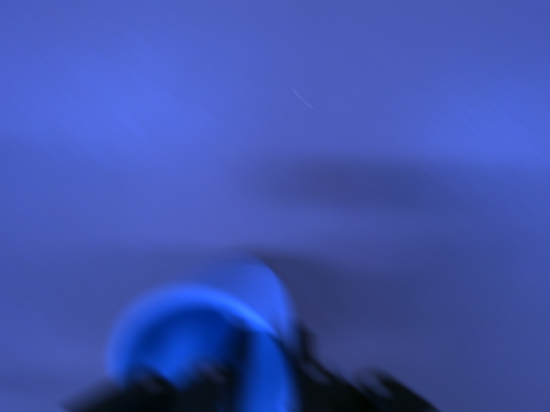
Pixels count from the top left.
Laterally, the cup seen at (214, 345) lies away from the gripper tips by 4 centimetres to the left.
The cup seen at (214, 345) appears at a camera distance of 23 centimetres.
